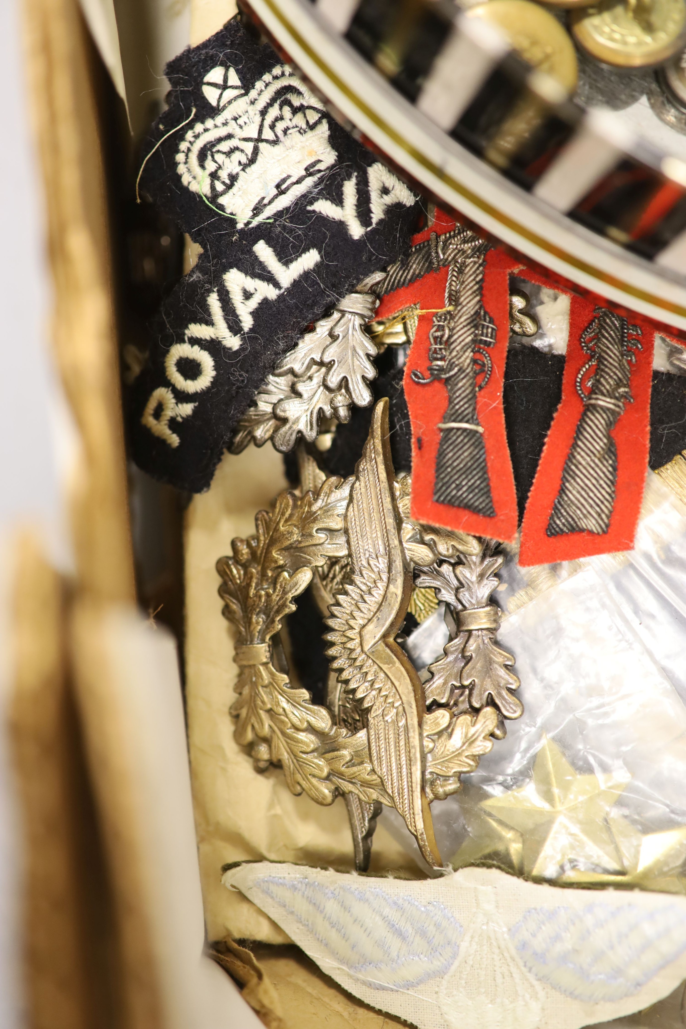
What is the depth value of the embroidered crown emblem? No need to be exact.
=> The embroidered crown emblem sits 15 cm from the camera.
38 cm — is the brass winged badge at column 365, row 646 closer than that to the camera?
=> Yes
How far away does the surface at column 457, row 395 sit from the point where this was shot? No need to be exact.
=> The scene depth at the surface at column 457, row 395 is 15 cm.
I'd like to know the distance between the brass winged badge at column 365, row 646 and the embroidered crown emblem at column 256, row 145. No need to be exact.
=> Between the brass winged badge at column 365, row 646 and the embroidered crown emblem at column 256, row 145, the distance is 7 cm.
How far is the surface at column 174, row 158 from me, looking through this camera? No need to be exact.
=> Along the camera's viewing axis, the surface at column 174, row 158 is 15 cm out.
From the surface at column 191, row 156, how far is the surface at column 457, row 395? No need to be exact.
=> A string stretched from the surface at column 191, row 156 to the surface at column 457, row 395 would measure 5 cm.
